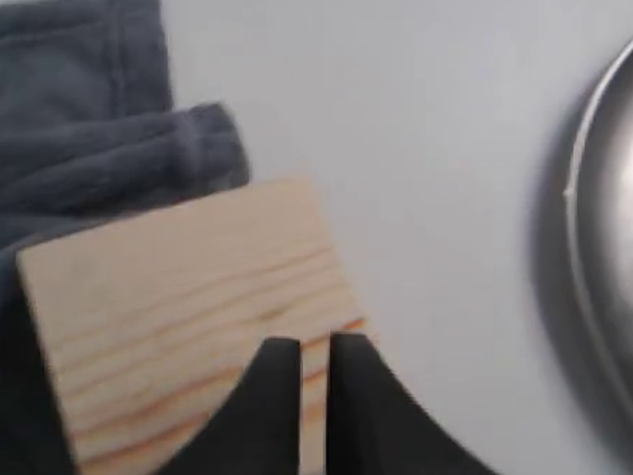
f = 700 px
Tell me the distance from the viewpoint to the point at (265, 438). Report lengths in centimetres. Return JSON.
Answer: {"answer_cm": 8.1}
Depth to the point at (474, 251), please. Report lengths in centimetres. Return JSON.
Answer: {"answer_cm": 27.1}
Tell me how far into the scene the point at (172, 276) sits, measured from the camera. Report lengths in centimetres. Return JSON.
Answer: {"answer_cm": 18.4}
Is the separation between the point at (178, 472) and the camera under 3 centimeters? Return JSON.
Answer: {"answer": false}
distance from camera to the point at (393, 343) in centimetres? Return JSON.
Answer: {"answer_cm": 26.0}
Find the distance between the point at (387, 181) and the camera. Report lengths in centimetres. Return JSON.
Answer: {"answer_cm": 27.7}
What's the camera depth reading for the point at (108, 7) in centimetres? Return JSON.
Answer: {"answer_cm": 28.6}
